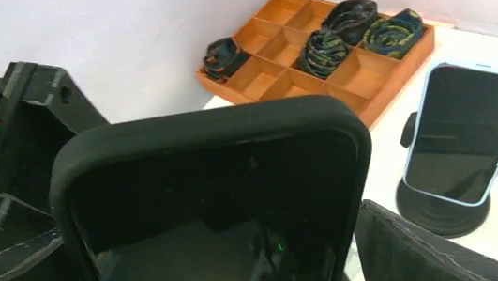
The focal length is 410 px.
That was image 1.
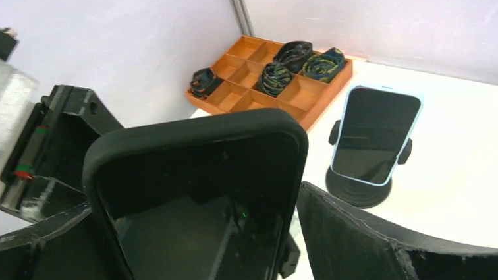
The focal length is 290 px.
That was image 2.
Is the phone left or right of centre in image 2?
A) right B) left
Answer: A) right
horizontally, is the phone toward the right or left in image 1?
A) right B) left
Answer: A) right
